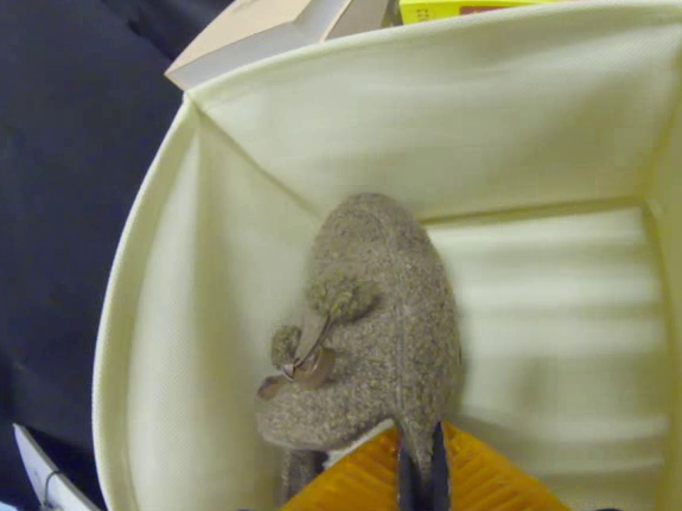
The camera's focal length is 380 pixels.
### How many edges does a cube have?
Twelve edges

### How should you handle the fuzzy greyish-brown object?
Grip it gently around its main body and avoid tugging on the small pieces attached to it.

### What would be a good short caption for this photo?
Gripper reaching for a fuzzy object in a bin

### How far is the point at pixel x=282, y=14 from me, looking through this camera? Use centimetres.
about 25.6 centimeters

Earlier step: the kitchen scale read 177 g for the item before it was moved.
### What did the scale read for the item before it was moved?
177 g

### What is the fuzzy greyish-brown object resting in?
It is resting inside a pale cream, open-topped bin.

